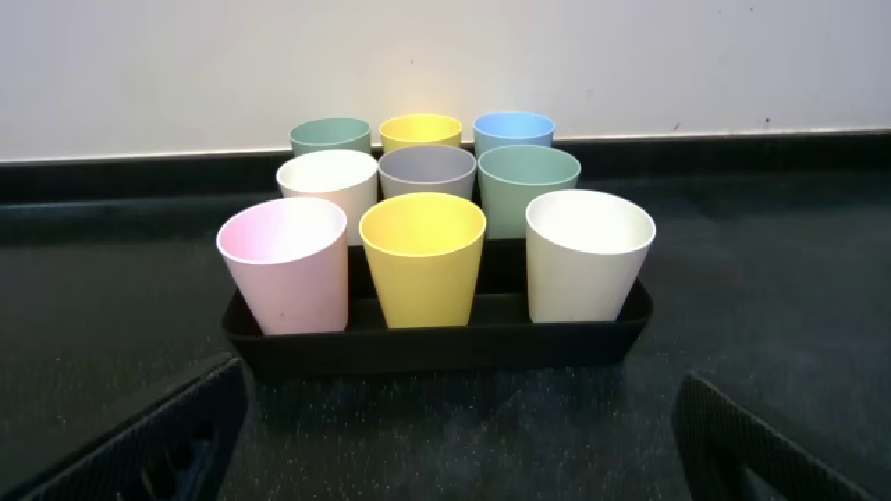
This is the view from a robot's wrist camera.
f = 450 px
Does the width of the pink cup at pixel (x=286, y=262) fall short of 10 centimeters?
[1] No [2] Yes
2
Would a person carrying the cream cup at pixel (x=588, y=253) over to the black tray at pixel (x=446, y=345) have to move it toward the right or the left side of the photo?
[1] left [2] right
1
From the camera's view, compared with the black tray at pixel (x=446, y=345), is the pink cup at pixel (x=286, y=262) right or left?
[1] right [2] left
2
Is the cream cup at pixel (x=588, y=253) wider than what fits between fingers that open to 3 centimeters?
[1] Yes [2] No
1
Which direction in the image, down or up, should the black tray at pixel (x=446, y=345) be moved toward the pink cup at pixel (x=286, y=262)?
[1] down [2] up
2
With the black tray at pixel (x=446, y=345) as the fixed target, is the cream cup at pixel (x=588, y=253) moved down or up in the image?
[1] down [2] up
1
